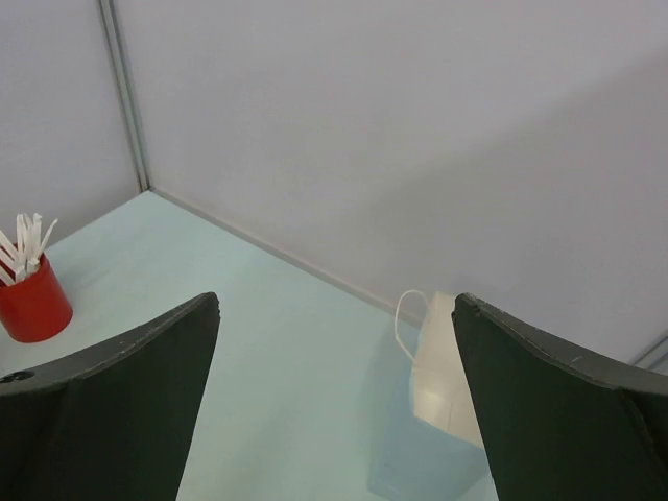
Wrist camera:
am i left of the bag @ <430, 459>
Yes.
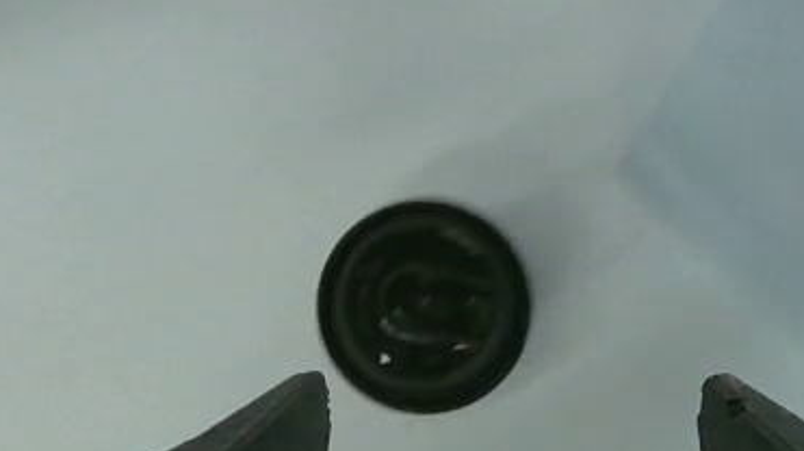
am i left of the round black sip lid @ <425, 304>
No.
